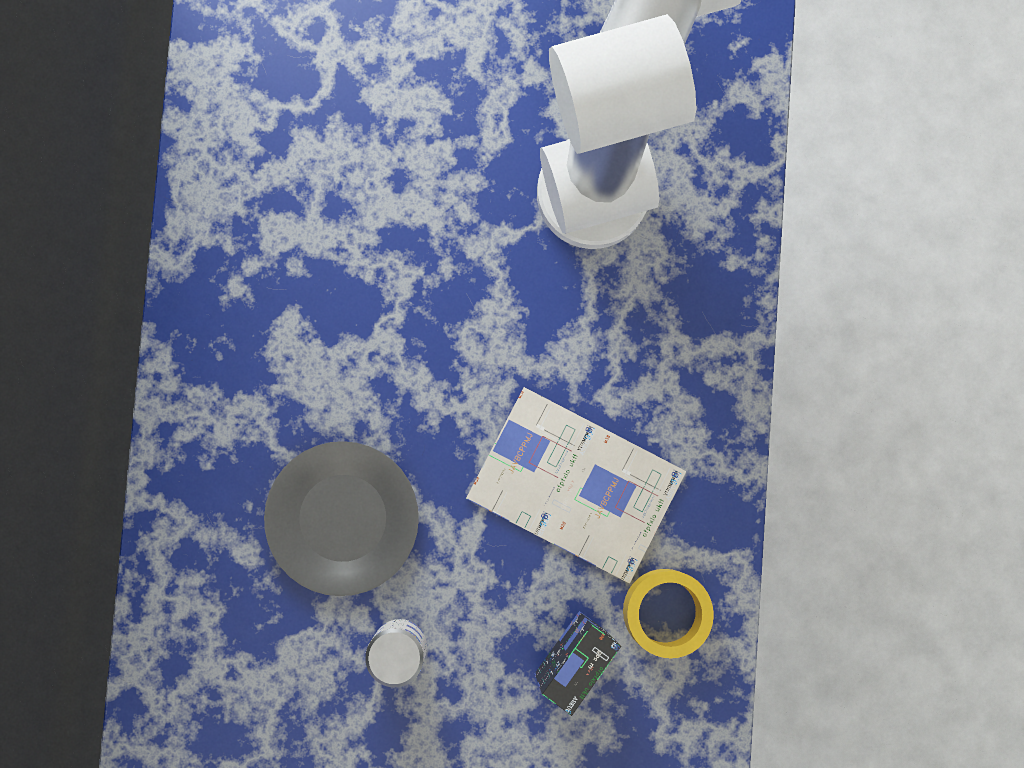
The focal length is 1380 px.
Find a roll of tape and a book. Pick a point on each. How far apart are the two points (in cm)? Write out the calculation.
Roll of tape: pixel (697, 627), depth ≈ 165.6 cm
Book: pixel (576, 485), depth ≈ 169.1 cm
Offset in the image plane ≈ 22.1 cm
Depth offset = 169.1 - 165.6 = 3.5 cm
Distance = sqrt(offset in the image plane^2 + depth offset^2) = sqrt(22.1^2 + 3.5^2) = 22.4 cm
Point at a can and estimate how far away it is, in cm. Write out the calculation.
Position in the image: (396, 653)
Edge pixels: (371, 640), (422, 665)
Apparent size = sqrt((422 - 371)^2 + (665 - 640)^2) = 57 px
True size ≈ 6.4 cm
Distance from the camera = focal length * true size / apparent size = 1380 * 6.4 / 57 = 154.9 cm
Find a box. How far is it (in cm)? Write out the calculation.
Position in the image: (576, 663)
Edge pixels: (550, 699), (601, 627)
Apparent size = sqrt((601 - 550)^2 + (699 - 627)^2) = 88 px
True size ≈ 9.6 cm
Distance from the camera = focal length * true size / apparent size = 1380 * 9.6 / 88 = 150.5 cm
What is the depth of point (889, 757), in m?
2.324
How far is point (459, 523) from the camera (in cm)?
169.3
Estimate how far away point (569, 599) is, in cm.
168.9
